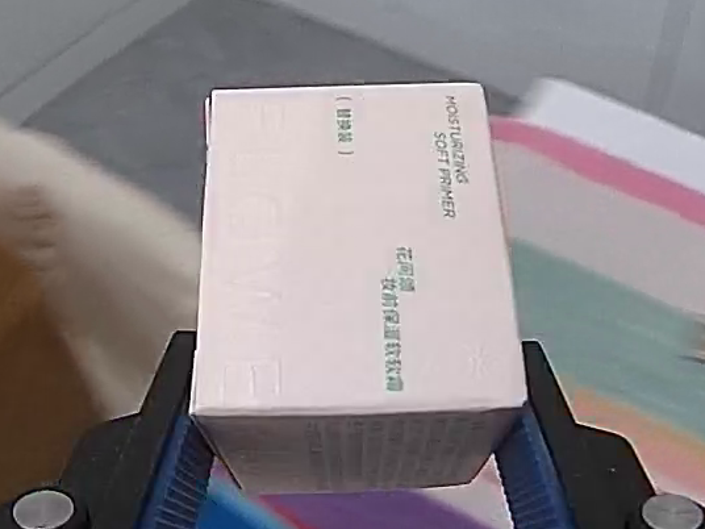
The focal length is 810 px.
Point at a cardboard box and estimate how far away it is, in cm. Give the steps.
Position in the image: (354, 286)
Opposite edges: (200, 292), (511, 283)
Size in pixels = √((511 - 200)² + (292 - 283)²) = 311 px
Real size ≈ 4.0 cm
Distance from the camera = focal length × real size / size in pixels = 810 × 4.0 / 311 = 10.4 cm
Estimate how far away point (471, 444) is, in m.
0.107
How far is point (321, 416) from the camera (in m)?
0.094
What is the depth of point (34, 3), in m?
1.250
